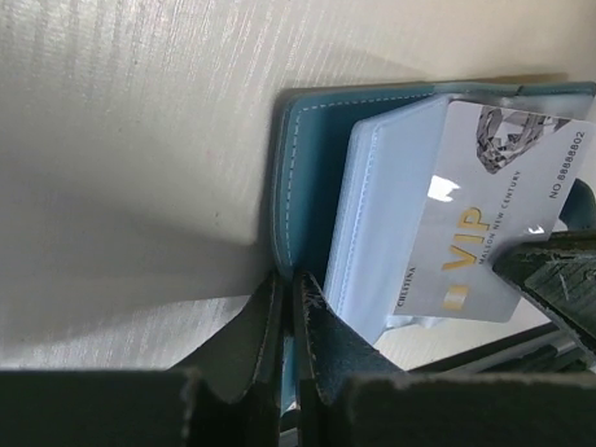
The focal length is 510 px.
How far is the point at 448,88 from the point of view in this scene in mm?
152

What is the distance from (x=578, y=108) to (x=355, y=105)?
117 millimetres

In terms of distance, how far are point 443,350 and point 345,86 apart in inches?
7.46

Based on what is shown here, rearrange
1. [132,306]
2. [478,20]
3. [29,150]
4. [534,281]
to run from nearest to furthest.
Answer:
[29,150] < [132,306] < [478,20] < [534,281]

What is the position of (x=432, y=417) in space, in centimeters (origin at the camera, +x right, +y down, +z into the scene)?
(0.8, 1.2, 3.2)

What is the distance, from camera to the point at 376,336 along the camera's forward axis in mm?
181

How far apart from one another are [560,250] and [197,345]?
132 millimetres

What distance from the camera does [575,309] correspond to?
19.1 centimetres

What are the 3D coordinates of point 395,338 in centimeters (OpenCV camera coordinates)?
(4.3, 5.0, 22.2)

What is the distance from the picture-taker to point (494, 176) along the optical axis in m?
0.169

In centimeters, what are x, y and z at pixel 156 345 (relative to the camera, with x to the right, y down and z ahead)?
(-3.7, 3.2, 13.2)

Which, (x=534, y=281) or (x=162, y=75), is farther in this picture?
(x=534, y=281)

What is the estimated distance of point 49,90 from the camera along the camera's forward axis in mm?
87

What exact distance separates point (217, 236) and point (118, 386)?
0.095 metres

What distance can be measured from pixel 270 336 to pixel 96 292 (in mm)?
44

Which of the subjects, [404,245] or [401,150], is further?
[404,245]

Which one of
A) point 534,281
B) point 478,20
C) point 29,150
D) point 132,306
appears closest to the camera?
point 29,150

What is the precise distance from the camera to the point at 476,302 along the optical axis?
0.202 meters

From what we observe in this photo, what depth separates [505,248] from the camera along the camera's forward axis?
0.190m

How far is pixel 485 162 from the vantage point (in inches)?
6.51

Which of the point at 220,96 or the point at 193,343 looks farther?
the point at 193,343

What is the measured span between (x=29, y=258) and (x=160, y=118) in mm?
38

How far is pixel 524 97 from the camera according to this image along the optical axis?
171 mm
